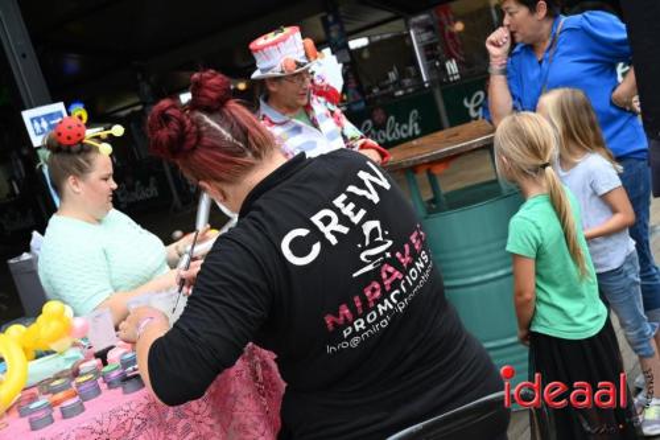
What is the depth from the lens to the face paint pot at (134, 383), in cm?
153.3
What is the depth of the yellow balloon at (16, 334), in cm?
187.4
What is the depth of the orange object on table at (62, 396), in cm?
156.4
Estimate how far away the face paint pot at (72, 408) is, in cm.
146.1
